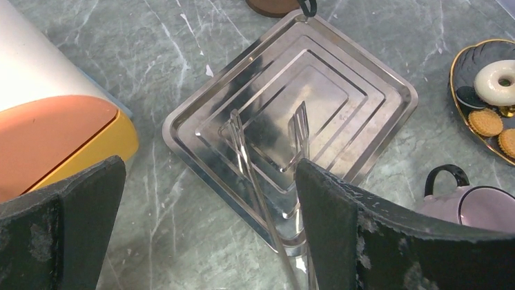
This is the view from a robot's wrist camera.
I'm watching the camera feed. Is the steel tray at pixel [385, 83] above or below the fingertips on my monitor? above
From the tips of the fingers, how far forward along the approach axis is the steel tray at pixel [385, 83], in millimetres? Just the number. 286
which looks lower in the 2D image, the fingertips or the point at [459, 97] the fingertips
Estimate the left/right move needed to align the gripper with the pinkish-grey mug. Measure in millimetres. 312 to the right
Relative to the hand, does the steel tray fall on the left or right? right
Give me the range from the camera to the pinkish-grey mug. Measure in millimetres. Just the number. 356
